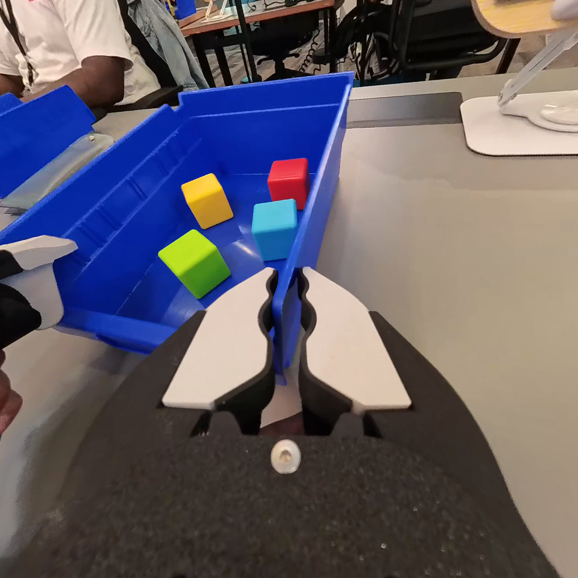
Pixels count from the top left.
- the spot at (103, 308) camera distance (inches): 9
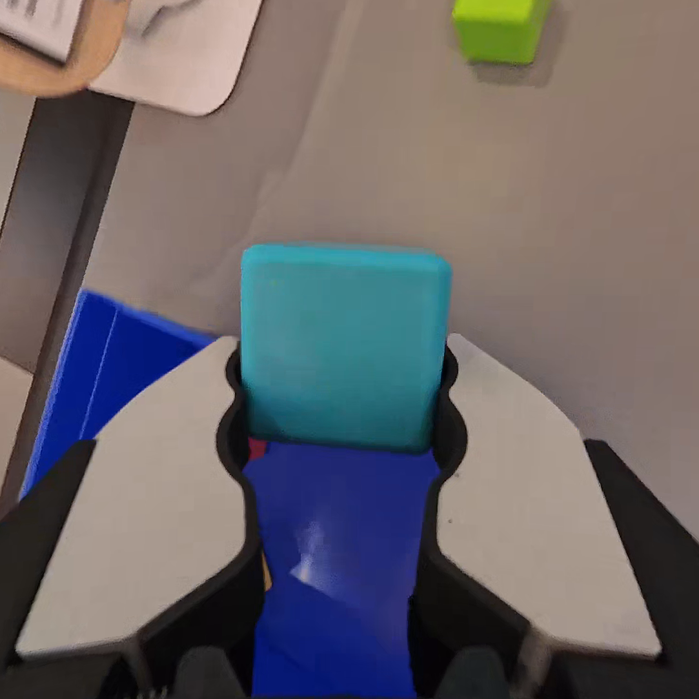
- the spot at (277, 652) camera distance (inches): 14
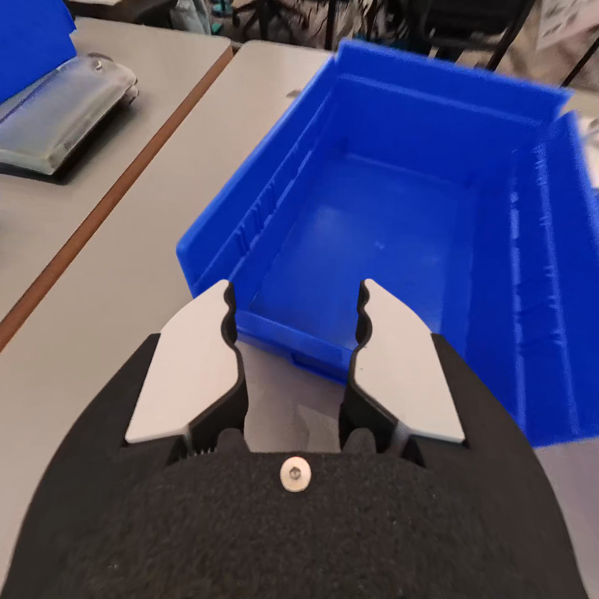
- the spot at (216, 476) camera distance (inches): 2
